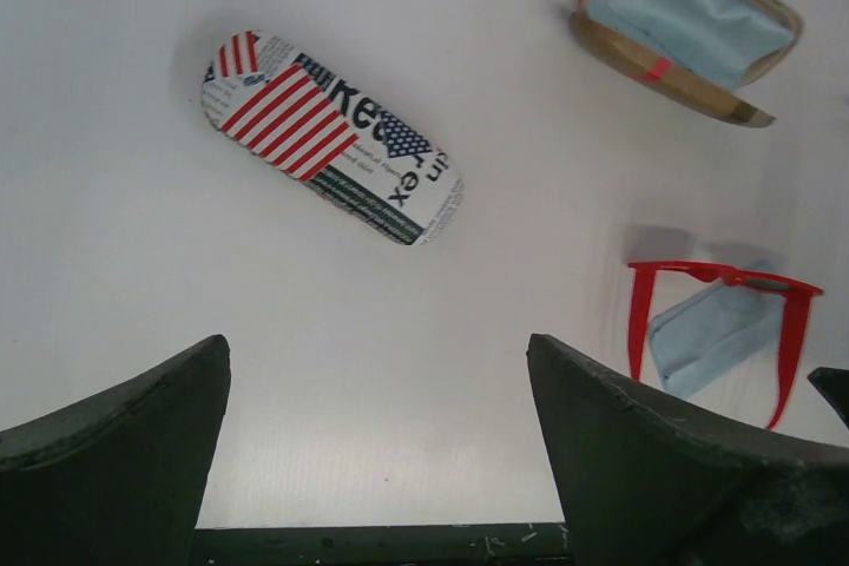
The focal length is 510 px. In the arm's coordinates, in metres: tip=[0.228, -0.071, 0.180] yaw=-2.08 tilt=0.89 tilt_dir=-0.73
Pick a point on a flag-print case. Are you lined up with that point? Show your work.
Flag-print case: at (307, 123)
Where the gripper would land if lowered straight down: (309, 311)
Error right in the image ≈ -0.005 m
Error up in the image ≈ 0.104 m
Image right, in the arm's axes = (cos(yaw), sin(yaw)) = (cos(-2.08), sin(-2.08)) = (-0.487, -0.873)
Image up, in the arm's axes = (-sin(yaw), cos(yaw)) = (0.873, -0.487)
Move = error right · image right + error up · image up = -0.005 · (-0.487, -0.873) + 0.104 · (0.873, -0.487) = (0.093, -0.046) m
Goal = tip + move = (0.228, -0.071) + (0.093, -0.046) = (0.321, -0.117) m
Distance to move = √(0.093² + (-0.046)²) = 0.104 m
Lined up (within 0.02 m)? 0.104 ≥ 0.02, so no
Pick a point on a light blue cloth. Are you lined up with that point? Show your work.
Light blue cloth: at (717, 329)
Where the gripper would land if lowered straight down: (309, 311)
Error right in the image ≈ 0.319 m
Error up in the image ≈ -0.021 m
Image right, in the arm's axes = (cos(yaw), sin(yaw)) = (cos(-2.08), sin(-2.08)) = (-0.487, -0.873)
Image up, in the arm's axes = (-sin(yaw), cos(yaw)) = (0.873, -0.487)
Move = error right · image right + error up · image up = 0.319 · (-0.487, -0.873) + (-0.021) · (0.873, -0.487) = (-0.174, -0.268) m
Goal = tip + move = (0.228, -0.071) + (-0.174, -0.268) = (0.054, -0.339) m
Distance to move = √((-0.174)² + (-0.268)²) = 0.320 m
Lined up (within 0.02 m)? 0.320 ≥ 0.02, so no
